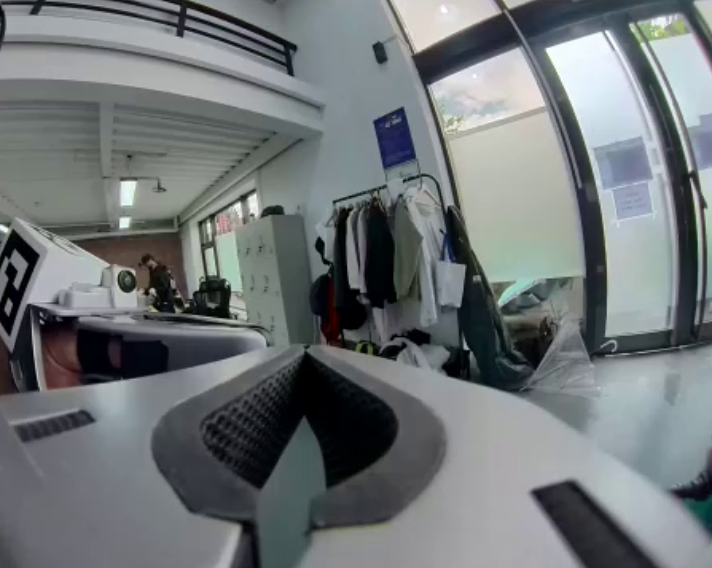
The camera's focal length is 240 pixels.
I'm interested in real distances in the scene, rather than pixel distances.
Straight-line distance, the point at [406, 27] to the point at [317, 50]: 101 centimetres.
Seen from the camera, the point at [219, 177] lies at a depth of 336 centimetres.
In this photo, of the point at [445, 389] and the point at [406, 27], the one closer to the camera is the point at [445, 389].
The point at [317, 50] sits 186 centimetres from the camera.
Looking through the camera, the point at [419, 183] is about 156 centimetres away.
